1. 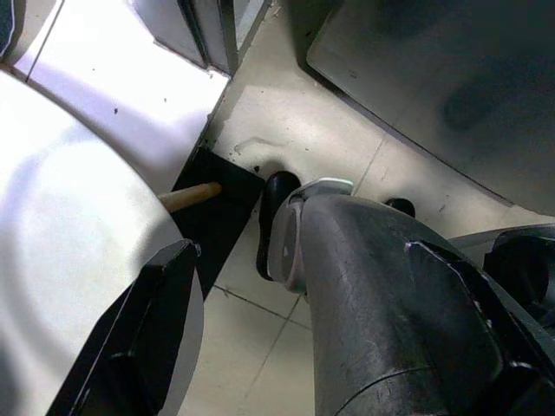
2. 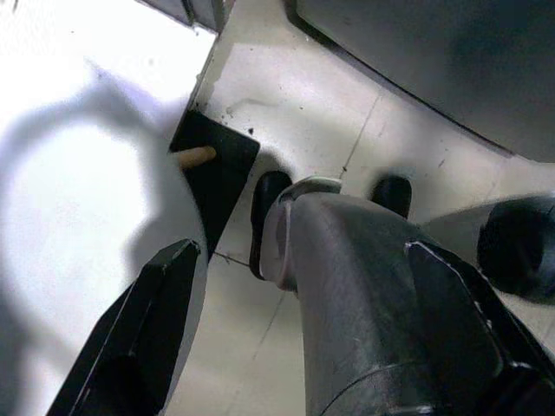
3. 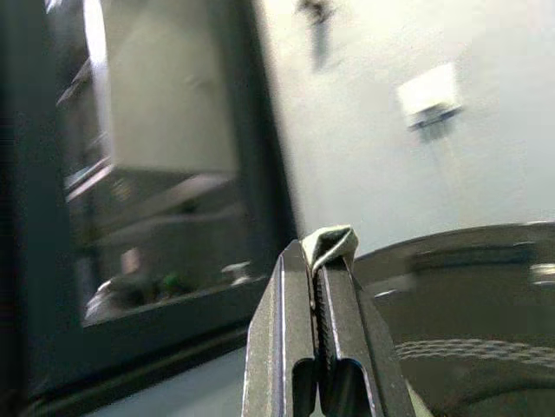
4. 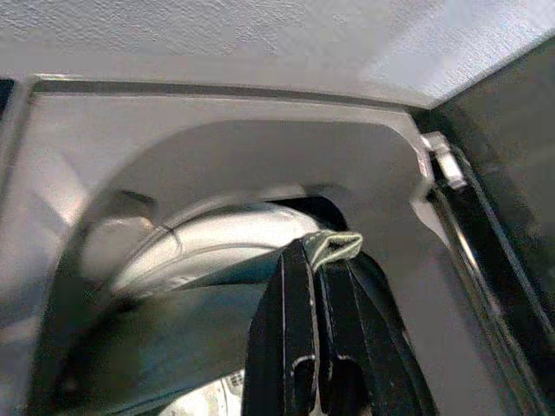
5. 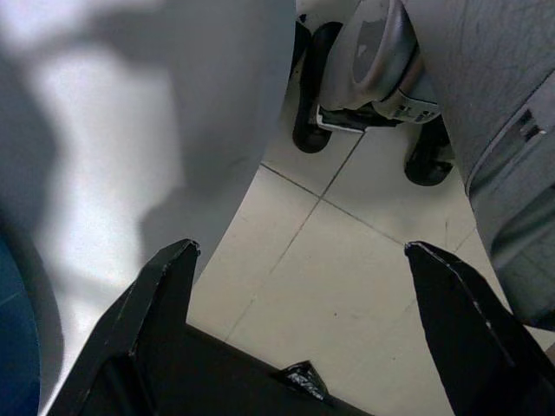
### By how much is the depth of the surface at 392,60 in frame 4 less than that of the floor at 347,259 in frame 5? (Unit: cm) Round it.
24

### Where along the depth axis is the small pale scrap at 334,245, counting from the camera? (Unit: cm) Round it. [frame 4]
11

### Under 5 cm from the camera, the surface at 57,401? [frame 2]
no

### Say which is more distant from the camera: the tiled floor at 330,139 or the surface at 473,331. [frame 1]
tiled floor at 330,139

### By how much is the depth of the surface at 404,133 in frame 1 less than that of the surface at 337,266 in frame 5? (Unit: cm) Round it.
11

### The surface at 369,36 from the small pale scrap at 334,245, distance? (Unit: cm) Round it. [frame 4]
41

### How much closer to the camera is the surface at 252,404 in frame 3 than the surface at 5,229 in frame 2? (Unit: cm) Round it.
15

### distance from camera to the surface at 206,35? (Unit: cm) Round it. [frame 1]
50

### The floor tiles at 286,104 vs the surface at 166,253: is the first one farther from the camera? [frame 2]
yes

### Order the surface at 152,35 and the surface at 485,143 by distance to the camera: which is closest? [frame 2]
surface at 152,35

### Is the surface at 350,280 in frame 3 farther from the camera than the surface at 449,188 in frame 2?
no

